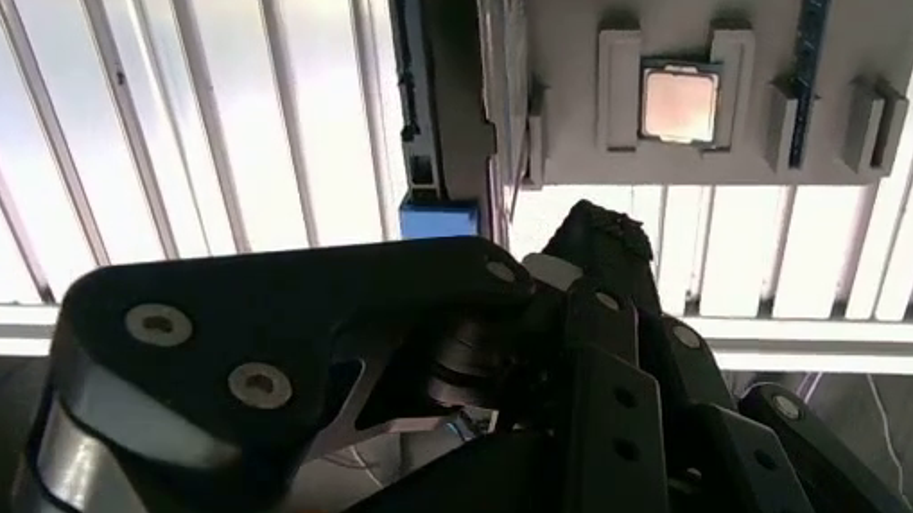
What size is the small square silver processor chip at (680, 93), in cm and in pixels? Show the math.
Actual span: about 3.3 cm
Edges: (680, 65), (680, 142)
Span in pixels = 142 - 65 = 77 px
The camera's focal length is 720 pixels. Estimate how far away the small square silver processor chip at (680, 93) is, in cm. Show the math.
Distance from the camera = focal length * actual span / span in pixels = 720 * 3.3 / 77 = 30.9 cm
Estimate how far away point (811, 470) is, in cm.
11.0
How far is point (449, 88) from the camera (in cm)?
17.1
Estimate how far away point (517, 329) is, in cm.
11.0
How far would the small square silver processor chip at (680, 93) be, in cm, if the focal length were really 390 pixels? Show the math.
Distance from the camera = focal length * actual span / span in pixels = 390 * 3.3 / 77 = 16.7 cm
